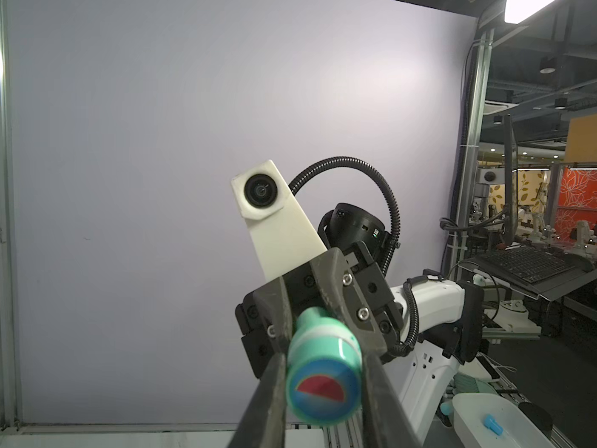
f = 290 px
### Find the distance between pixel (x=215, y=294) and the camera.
0.715m

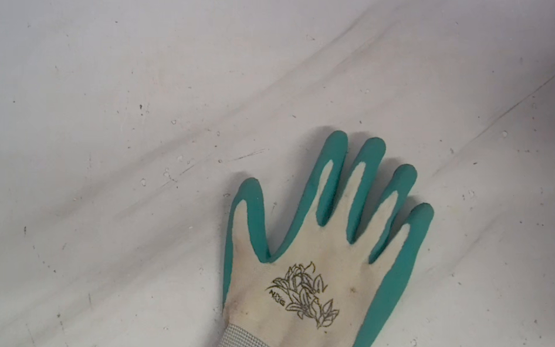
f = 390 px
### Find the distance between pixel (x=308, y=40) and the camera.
0.359m

